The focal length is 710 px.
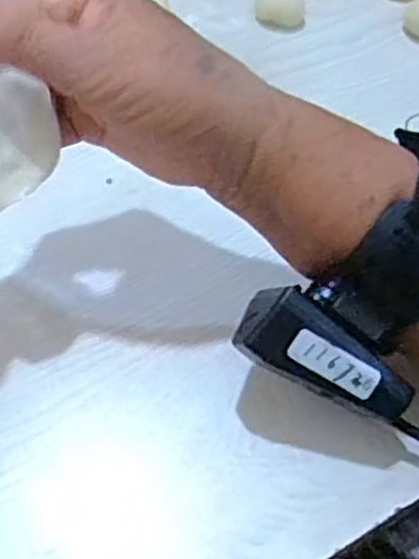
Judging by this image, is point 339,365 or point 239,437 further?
point 239,437

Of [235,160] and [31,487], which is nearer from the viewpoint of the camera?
[235,160]

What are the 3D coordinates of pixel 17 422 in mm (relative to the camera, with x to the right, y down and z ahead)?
(-87, 65, 325)

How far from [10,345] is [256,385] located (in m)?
0.12

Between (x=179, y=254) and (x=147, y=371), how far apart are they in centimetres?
6.6

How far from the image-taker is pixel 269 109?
10.54 inches

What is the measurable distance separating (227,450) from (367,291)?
3.82 inches

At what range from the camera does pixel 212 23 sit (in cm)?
47.1

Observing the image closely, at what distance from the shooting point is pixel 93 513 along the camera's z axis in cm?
30.9

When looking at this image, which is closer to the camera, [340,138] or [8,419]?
[340,138]

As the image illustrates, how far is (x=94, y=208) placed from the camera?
38.9cm

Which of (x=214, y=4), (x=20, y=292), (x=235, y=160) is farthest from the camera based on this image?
(x=214, y=4)

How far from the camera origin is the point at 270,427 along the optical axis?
331 mm

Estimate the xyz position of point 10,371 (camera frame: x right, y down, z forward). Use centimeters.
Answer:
(-9.4, 4.4, 33.6)

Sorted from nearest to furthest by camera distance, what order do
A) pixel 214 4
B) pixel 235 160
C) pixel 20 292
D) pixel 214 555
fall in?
pixel 235 160 → pixel 214 555 → pixel 20 292 → pixel 214 4

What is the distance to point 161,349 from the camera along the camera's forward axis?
0.35 meters

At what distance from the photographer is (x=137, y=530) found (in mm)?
306

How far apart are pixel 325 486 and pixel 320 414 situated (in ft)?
0.11

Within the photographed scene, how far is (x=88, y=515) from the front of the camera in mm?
308

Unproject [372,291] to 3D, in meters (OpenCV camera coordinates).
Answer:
(0.063, 0.005, 0.284)

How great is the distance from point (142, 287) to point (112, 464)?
0.09 meters

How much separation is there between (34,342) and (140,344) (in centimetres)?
5.2

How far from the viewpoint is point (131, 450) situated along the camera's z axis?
0.32m
